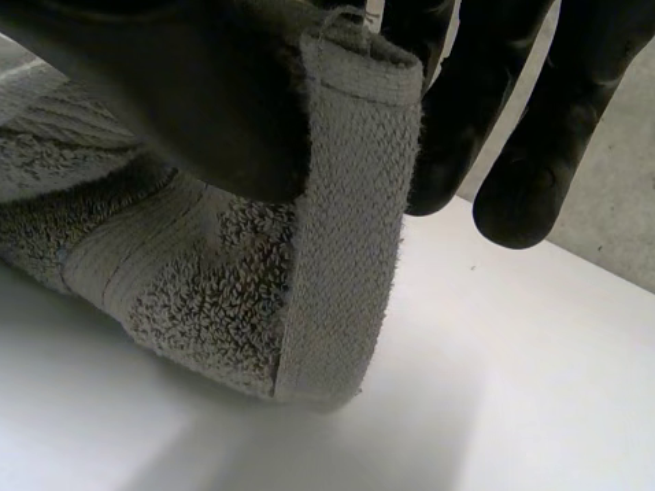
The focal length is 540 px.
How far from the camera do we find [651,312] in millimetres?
495

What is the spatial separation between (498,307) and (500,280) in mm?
55

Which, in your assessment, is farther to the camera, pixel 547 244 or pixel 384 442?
pixel 547 244

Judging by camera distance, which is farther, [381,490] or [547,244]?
[547,244]

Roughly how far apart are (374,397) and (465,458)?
0.04 m

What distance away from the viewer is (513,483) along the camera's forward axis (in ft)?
0.70

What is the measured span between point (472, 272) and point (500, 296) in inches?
1.25

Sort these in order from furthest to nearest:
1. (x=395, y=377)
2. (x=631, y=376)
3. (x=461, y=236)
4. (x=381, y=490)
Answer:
(x=461, y=236) > (x=631, y=376) > (x=395, y=377) > (x=381, y=490)

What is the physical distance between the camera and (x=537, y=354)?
314mm

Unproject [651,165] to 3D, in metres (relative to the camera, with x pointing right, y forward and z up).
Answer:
(0.328, 0.533, 0.081)

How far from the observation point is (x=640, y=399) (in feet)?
1.02

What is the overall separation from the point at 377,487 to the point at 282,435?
0.04 metres

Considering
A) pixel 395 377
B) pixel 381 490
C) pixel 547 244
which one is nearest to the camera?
pixel 381 490

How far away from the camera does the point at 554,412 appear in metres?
0.27

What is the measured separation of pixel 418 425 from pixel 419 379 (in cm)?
3.2

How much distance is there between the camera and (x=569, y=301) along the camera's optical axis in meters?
0.43

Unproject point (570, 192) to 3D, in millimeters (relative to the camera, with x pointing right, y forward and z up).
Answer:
(261, 570, 57)

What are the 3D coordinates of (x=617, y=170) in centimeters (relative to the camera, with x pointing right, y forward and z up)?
(30.0, 54.7, 7.7)

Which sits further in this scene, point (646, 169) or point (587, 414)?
point (646, 169)

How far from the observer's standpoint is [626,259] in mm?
565

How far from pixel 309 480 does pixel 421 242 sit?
10.72 inches

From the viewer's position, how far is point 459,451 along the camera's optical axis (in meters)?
0.22

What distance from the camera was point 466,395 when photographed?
25.3 cm
